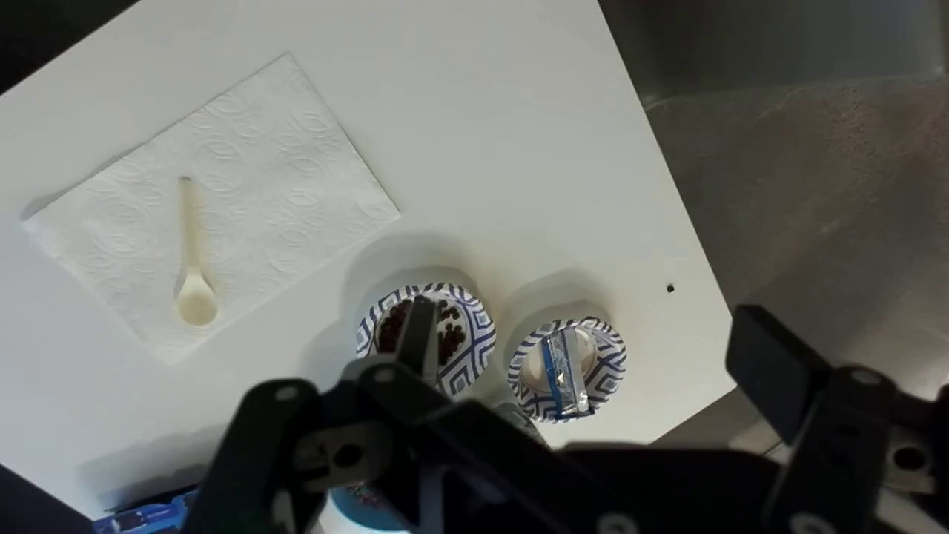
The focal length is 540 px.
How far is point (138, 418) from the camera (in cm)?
57.8
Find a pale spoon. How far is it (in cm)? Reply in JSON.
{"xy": [197, 301], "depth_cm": 53.8}
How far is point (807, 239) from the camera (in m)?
1.573
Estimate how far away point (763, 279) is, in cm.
159.4
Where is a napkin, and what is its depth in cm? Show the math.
Pixel: (282, 193)
Edges: (95, 293), (343, 132)
Apparent span = √((343 − 95)² + (293 − 132)²) = 296 px
True span ≈ 28.2 cm
Depth = focal length × true span / apparent span = 540 × 28.2 / 296 = 51.4 cm
